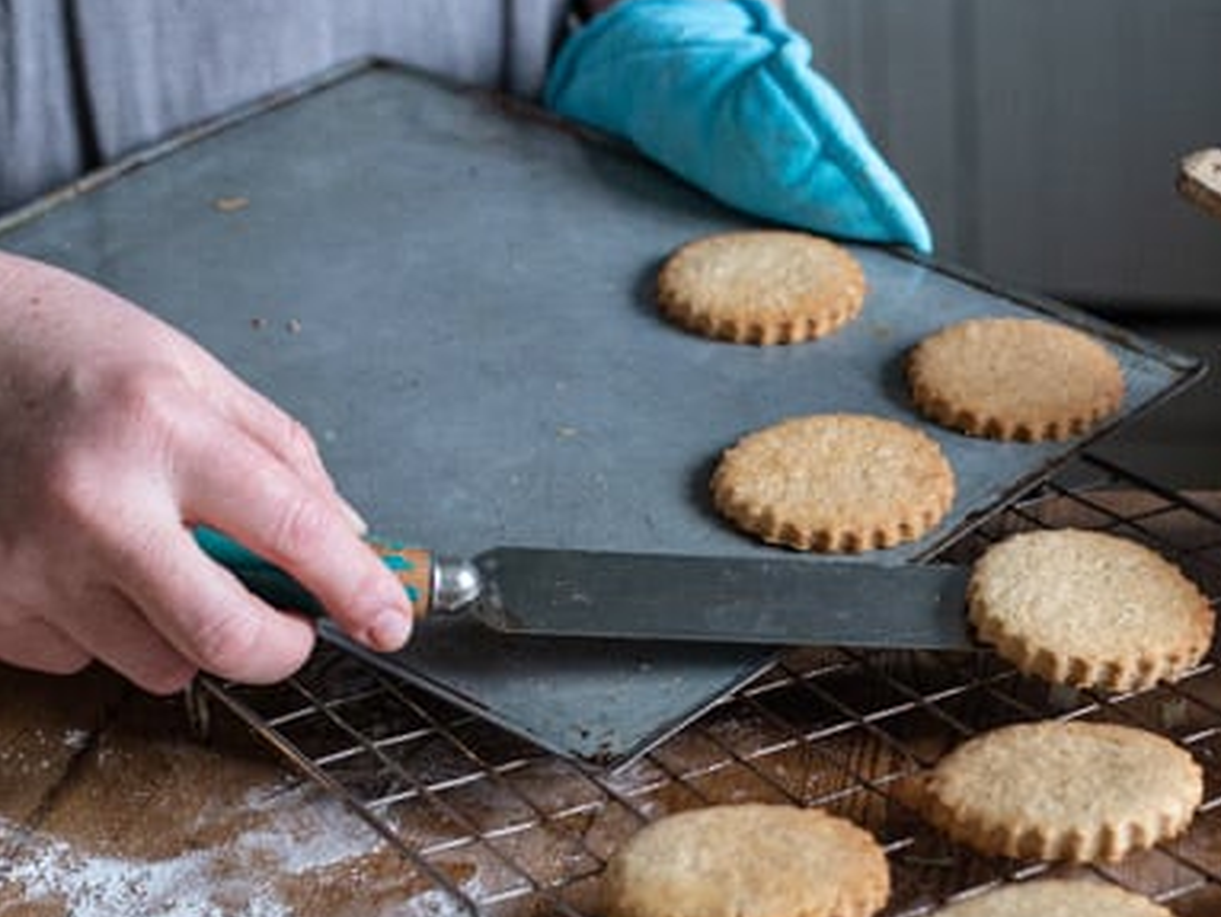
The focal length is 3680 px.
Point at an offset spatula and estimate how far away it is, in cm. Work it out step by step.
Pixel: (656, 592)
Endpoints: (202, 547), (963, 611)
Size in pixels = sqrt((963 - 202)^2 + (611 - 547)^2) = 764 px
Real size ≈ 19.7 cm
Depth = focal length * real size / size in pixels = 3680 * 19.7 / 764 = 94.9 cm
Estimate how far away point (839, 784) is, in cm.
94.3
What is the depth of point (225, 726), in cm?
99.0
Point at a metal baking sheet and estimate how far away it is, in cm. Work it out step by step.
Pixel: (516, 359)
Endpoints: (75, 186), (957, 531)
Size in pixels = sqrt((957 - 75)^2 + (531 - 186)^2) = 947 px
Real size ≈ 27.5 cm
Depth = focal length * real size / size in pixels = 3680 * 27.5 / 947 = 106.9 cm
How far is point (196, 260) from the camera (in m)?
1.09
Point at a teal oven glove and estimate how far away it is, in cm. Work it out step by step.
Pixel: (733, 113)
Endpoints: (583, 27), (928, 231)
Size in pixels = sqrt((928 - 583)^2 + (231 - 27)^2) = 401 px
Real size ≈ 12.2 cm
Depth = focal length * real size / size in pixels = 3680 * 12.2 / 401 = 112.0 cm
